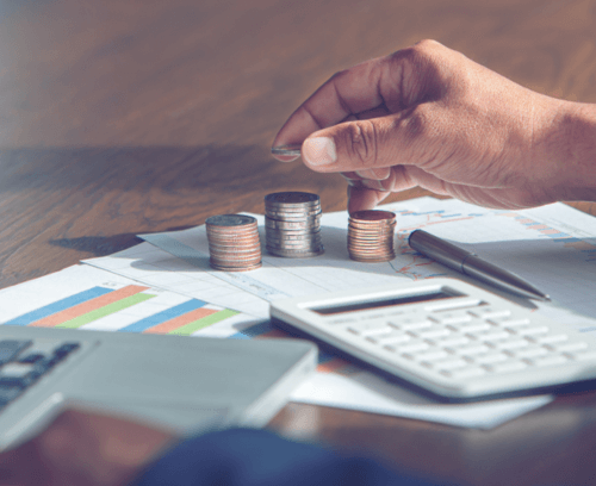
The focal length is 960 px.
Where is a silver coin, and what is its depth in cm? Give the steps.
Pixel: (295, 253)
Edges: (267, 250), (323, 253)
Size in the image = sqrt((323 - 267)**2 + (253 - 250)**2) = 56 px
True size ~ 2.8 cm
Depth = focal length * true size / size in the image = 960 * 2.8 / 56 = 48.0 cm
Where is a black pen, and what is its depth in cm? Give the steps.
Pixel: (471, 265)
Edges: (409, 237), (550, 299)
Size in the image = sqrt((550 - 409)**2 + (299 - 237)**2) = 154 px
True size ~ 7.1 cm
Depth = focal length * true size / size in the image = 960 * 7.1 / 154 = 44.3 cm
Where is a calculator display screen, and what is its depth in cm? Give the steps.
Pixel: (387, 301)
Edges: (312, 311), (464, 294)
Size in the image = sqrt((464 - 312)**2 + (311 - 294)**2) = 153 px
True size ~ 6.2 cm
Depth = focal length * true size / size in the image = 960 * 6.2 / 153 = 38.9 cm
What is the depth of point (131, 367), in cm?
31.7
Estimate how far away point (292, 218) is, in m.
0.475
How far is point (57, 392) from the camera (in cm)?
30.1
